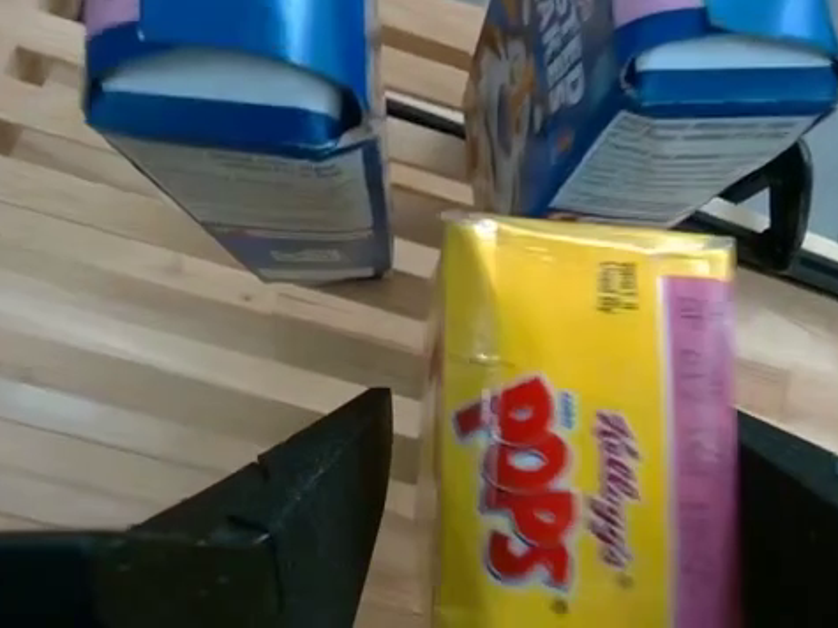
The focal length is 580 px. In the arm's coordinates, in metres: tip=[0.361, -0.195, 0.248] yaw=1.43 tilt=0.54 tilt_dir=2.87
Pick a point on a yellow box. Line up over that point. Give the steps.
Yellow box: pixel (584, 408)
Where the gripper would land: (532, 409)
Gap right in the picture ≈ 0.001 m
Gap up in the picture ≈ 0.000 m
Picture right, in the arm's axes = (cos(yaw), sin(yaw)) = (cos(1.43), sin(1.43)) = (0.140, 0.990)
Picture up, in the arm's axes = (-sin(yaw), cos(yaw)) = (-0.990, 0.140)
Move = gap right × picture right + gap up × picture up = 0.001 × (0.140, 0.990) + 0.000 × (-0.990, 0.140) = (0.000, 0.001) m
Target = tip + move = (0.361, -0.195) + (0.000, 0.001) = (0.361, -0.194) m
Distance to move = √(0.000² + 0.001²) = 0.001 m
Lined up already (within 0.02 m)? 0.001 < 0.02, so yes
